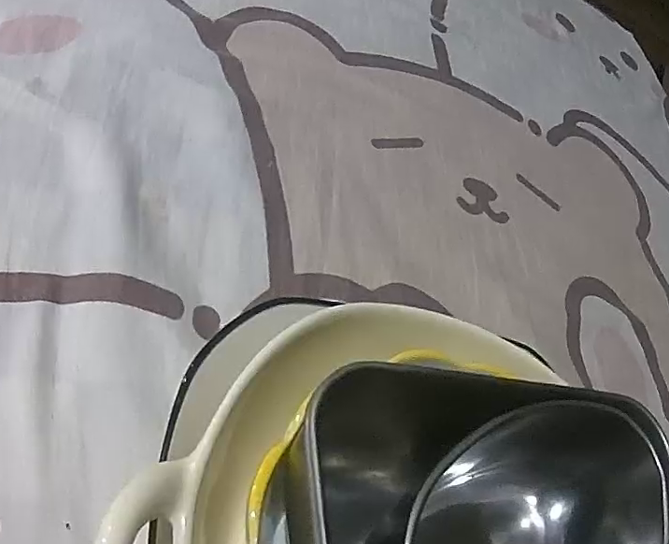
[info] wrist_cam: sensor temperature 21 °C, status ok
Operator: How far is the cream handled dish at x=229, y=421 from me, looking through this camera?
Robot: 179 mm.
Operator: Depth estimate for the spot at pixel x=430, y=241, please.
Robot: Somewhere near 352 mm.
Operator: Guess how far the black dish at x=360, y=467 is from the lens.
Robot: I'd estimate 162 mm.
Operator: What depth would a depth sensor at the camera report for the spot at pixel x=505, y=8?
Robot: Close to 545 mm.
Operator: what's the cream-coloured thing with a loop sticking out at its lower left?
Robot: a dish with a handle
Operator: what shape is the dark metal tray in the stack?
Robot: it's rectangular with rounded corners.
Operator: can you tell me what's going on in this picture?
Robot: a stack of dishes and a dark metal tray sits on a pale cloth printed with cartoon bears.
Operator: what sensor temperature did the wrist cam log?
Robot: the log gives a sensor temperature of 21 °C.
